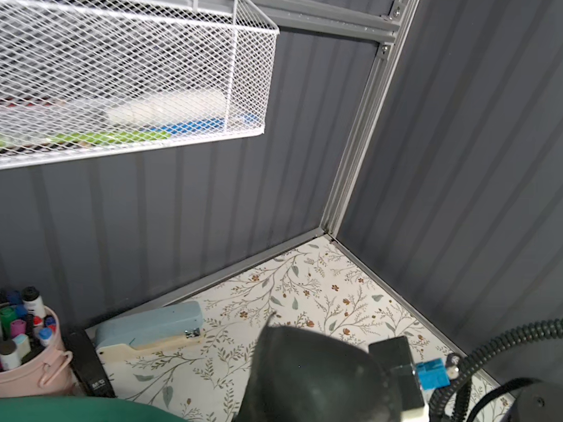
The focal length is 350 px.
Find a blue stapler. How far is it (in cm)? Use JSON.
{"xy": [164, 328], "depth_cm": 52.6}
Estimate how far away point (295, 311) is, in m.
0.684
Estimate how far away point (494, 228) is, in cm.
66.9
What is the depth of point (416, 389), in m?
0.199
